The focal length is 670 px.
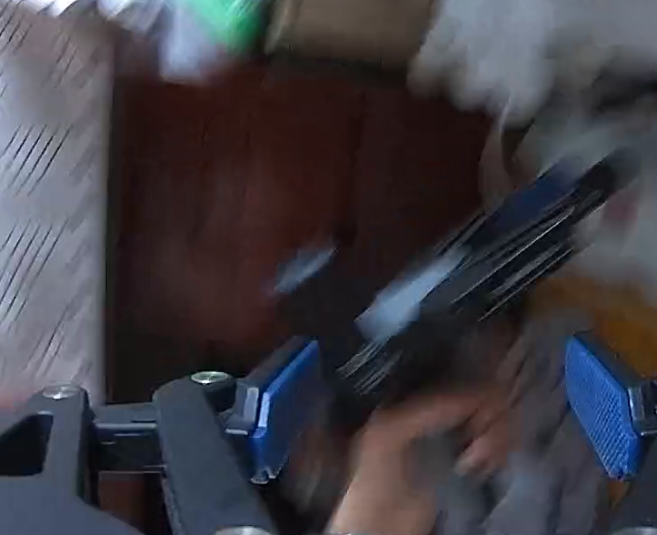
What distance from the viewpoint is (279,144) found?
0.79 meters

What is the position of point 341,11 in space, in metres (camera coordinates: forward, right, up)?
(0.838, 0.010, 0.333)

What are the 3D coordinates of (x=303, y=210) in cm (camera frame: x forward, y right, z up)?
(80.3, -3.0, 6.7)

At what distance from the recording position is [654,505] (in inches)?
2.42

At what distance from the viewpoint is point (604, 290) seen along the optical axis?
0.61 m

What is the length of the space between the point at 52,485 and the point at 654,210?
57.9cm

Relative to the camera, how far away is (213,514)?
6.8 cm

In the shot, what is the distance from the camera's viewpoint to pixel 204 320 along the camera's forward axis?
788mm

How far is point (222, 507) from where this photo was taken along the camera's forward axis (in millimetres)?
69

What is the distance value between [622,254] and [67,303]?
0.55 m

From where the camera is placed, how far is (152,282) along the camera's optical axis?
0.77 m

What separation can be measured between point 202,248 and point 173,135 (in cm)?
13.6

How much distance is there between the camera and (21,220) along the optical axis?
626 millimetres

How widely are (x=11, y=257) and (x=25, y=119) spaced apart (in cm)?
13.7

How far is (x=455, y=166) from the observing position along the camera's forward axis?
2.791 ft

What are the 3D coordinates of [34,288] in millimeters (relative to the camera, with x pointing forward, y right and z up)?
(646, -304, -28)
